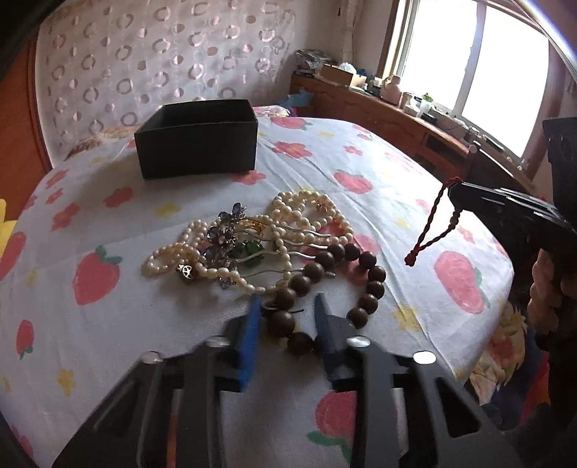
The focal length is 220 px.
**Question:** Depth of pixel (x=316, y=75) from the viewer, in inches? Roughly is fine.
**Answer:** 62 inches

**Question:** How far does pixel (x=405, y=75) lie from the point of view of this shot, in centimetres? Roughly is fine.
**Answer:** 133 centimetres

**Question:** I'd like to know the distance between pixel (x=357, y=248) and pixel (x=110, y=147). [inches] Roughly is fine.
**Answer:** 16 inches

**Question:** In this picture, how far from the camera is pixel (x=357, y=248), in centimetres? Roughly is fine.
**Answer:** 16 centimetres

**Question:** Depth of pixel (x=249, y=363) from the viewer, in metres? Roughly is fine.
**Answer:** 0.07 metres

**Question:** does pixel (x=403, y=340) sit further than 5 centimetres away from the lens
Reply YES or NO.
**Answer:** YES

